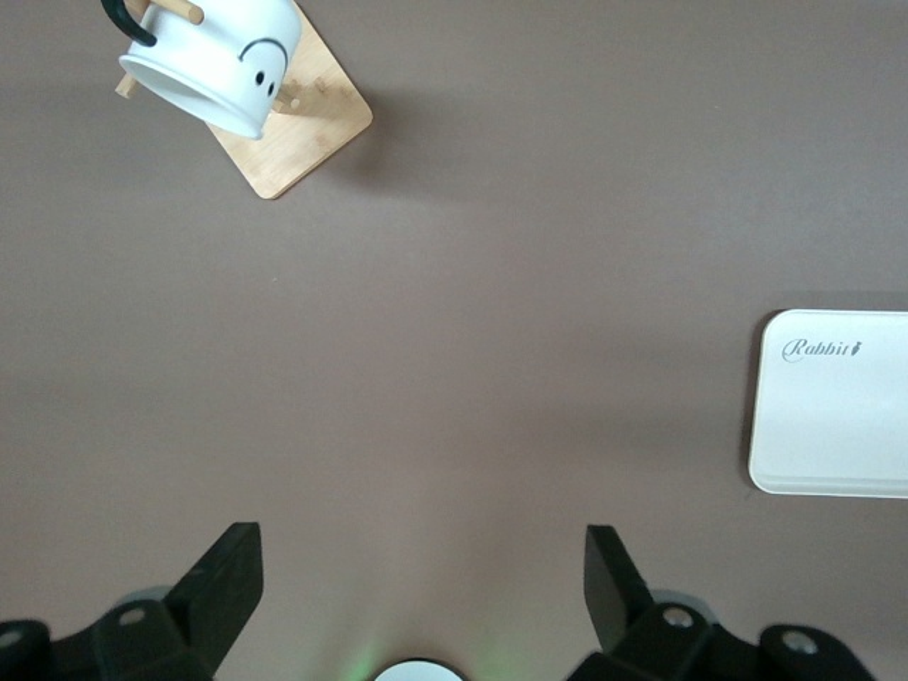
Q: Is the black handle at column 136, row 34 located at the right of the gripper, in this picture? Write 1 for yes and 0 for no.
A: 0
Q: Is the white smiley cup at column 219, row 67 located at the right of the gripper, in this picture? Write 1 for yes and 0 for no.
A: 0
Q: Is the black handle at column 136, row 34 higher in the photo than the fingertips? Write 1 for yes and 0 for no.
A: 1
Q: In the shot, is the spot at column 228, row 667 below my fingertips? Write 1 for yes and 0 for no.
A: 1
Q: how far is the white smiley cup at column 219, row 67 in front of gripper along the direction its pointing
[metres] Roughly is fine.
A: 0.19 metres
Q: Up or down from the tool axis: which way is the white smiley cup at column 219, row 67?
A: up
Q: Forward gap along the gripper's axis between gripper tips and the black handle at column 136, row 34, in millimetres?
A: 173 millimetres
